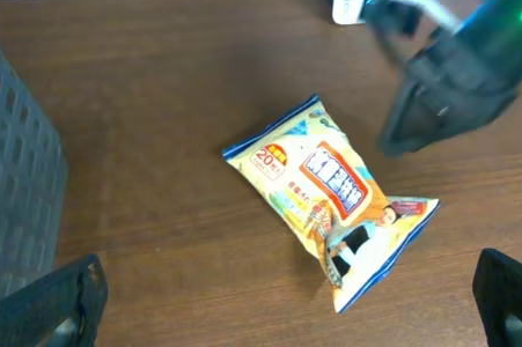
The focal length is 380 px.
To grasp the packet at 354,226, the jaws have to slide right.
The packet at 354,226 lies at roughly thirty-six centimetres from the camera.
